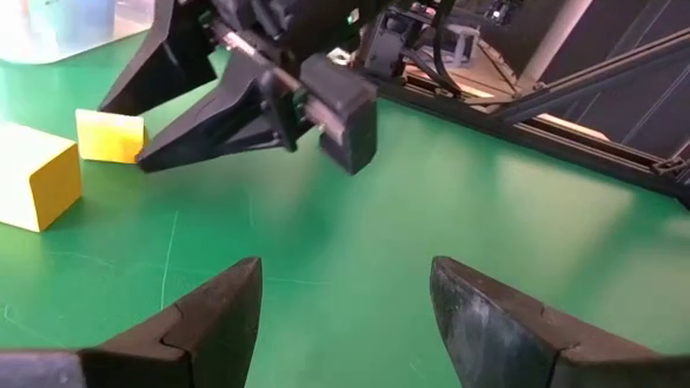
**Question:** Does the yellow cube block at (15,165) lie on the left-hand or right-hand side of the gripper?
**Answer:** left

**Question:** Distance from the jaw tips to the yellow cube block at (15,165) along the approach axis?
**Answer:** 4.0 cm

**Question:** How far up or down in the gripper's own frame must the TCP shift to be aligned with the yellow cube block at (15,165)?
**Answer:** up 2.3 cm

